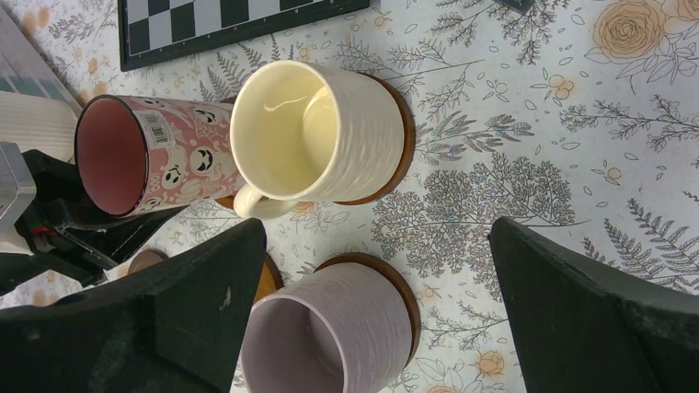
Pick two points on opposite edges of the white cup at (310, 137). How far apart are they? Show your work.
Physical span ≈ 12.1 cm
Endpoints: (231, 142), (403, 133)
Span in the image = √((403 - 231)² + (142 - 133)²) = 172 px
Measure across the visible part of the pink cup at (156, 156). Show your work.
Physical span ≈ 7.9 cm
Endpoints: (148, 98), (164, 208)
Span in the image = √((164 - 148)² + (208 - 98)²) = 111 px
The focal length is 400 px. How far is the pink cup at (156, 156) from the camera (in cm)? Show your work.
Depth = focal length × physical span / span in the image = 400 × 7.9 / 111 = 28.5 cm
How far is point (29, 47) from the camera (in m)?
0.57
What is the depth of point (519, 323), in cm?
12.0
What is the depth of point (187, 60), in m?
0.43
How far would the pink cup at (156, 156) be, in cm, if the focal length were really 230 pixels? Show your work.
Depth = focal length × physical span / span in the image = 230 × 7.9 / 111 = 16.4 cm
